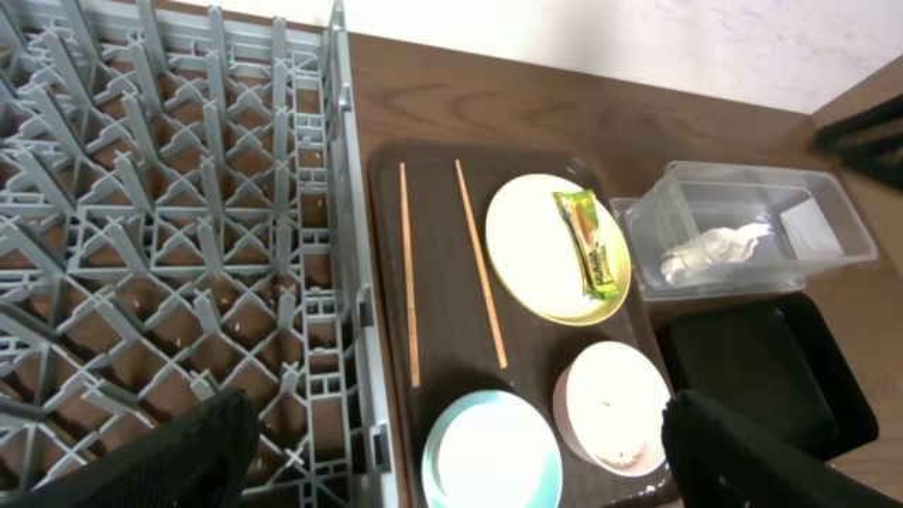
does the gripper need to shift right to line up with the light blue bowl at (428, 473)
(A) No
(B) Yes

(A)

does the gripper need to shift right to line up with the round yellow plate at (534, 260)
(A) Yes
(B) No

(A)

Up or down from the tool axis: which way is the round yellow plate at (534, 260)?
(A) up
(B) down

(B)

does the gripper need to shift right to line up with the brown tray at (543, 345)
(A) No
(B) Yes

(B)

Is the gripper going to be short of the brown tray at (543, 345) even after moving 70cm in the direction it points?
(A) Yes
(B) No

(B)

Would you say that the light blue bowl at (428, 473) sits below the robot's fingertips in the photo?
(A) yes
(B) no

(A)

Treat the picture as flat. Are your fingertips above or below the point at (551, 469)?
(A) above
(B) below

(A)

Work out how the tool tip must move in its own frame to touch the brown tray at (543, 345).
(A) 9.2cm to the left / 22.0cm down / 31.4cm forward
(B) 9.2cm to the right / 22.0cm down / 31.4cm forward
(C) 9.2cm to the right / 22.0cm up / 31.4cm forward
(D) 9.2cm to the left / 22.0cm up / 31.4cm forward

(B)

